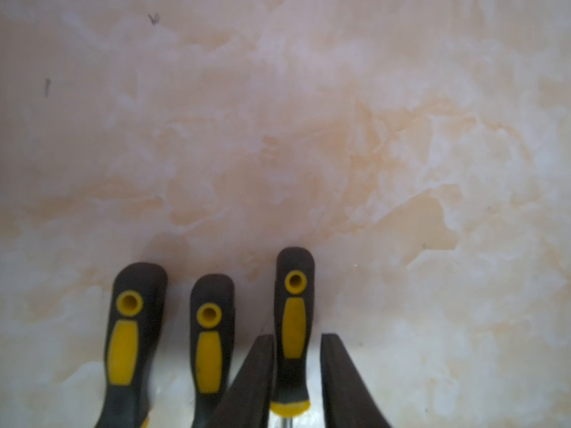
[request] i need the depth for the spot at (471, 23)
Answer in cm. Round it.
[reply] 11 centimetres
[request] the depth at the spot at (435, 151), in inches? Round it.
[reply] 4 inches
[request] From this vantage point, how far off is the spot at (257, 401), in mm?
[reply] 66 millimetres
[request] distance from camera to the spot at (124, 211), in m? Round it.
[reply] 0.10 metres
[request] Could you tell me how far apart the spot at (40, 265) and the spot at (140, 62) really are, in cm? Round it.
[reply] 8 centimetres
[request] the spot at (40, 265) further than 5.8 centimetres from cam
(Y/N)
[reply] Y
